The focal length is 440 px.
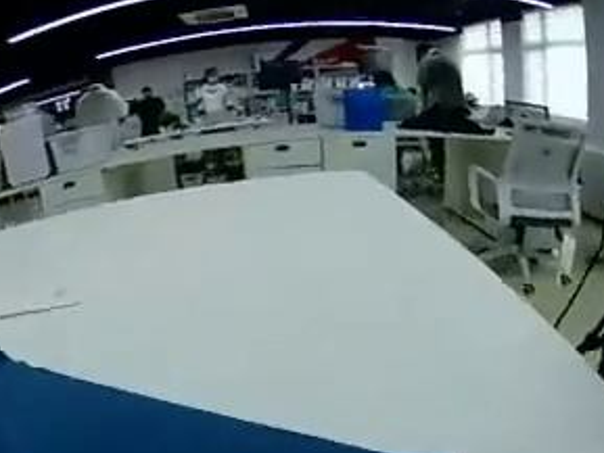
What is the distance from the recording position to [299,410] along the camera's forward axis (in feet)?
0.823

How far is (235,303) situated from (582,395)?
30.6 cm

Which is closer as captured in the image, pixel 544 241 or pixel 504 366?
pixel 504 366

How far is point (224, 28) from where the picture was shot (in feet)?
19.405

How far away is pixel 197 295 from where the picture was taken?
43.3 centimetres

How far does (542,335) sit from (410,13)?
263.94 inches

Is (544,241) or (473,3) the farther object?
(473,3)

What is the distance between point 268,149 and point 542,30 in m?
4.122

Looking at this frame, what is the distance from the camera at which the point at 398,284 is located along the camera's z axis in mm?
421

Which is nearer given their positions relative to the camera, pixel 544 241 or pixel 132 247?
pixel 132 247

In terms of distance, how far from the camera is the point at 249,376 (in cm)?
28.9

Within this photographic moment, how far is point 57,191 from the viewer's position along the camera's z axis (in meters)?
2.131

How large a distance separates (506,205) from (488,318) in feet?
6.042

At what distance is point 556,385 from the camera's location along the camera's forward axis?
0.834ft

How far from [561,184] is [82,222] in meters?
2.170

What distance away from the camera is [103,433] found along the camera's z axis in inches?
9.08

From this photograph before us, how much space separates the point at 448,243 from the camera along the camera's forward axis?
0.540 meters

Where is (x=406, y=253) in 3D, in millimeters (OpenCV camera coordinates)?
(122, 28, 509)

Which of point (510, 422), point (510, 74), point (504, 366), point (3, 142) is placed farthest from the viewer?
point (510, 74)

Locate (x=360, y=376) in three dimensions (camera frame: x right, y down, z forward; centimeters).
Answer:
(4.0, 9.9, 28.1)

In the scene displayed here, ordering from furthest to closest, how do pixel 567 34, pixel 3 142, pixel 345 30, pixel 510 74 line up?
pixel 345 30, pixel 510 74, pixel 567 34, pixel 3 142

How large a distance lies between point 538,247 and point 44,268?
2654mm

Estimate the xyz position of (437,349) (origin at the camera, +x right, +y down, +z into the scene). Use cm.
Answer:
(10.2, 8.7, 30.8)
